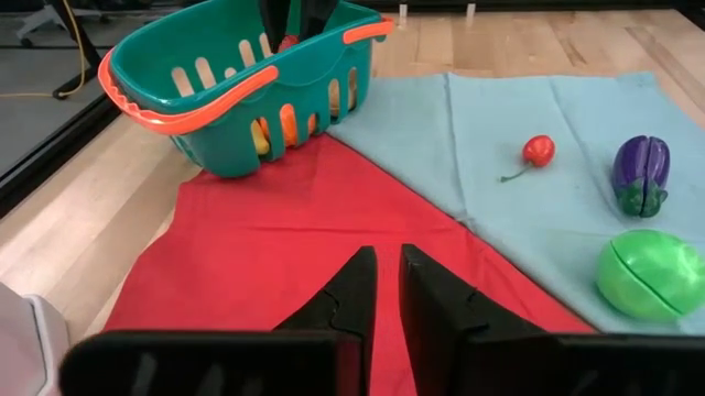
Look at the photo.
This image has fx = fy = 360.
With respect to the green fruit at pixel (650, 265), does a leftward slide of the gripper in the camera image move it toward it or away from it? away from it
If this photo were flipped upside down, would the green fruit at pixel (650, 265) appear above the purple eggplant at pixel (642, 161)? yes
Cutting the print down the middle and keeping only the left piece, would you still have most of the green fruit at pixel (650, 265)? no
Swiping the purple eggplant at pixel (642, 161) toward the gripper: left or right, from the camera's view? left
